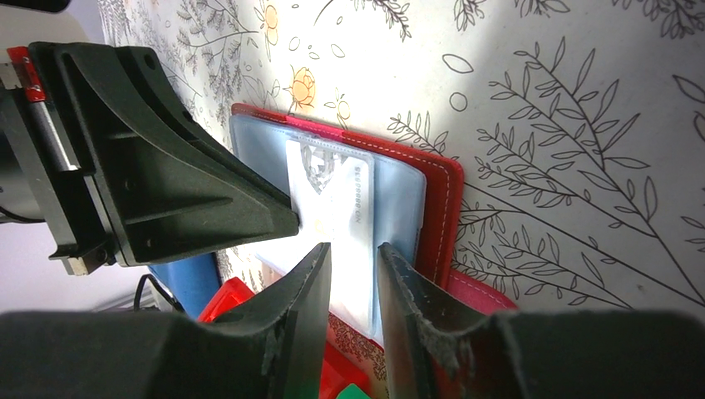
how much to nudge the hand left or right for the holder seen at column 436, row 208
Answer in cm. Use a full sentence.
The TCP must translate sideways to align with the holder seen at column 436, row 208, by 3.0 centimetres right.
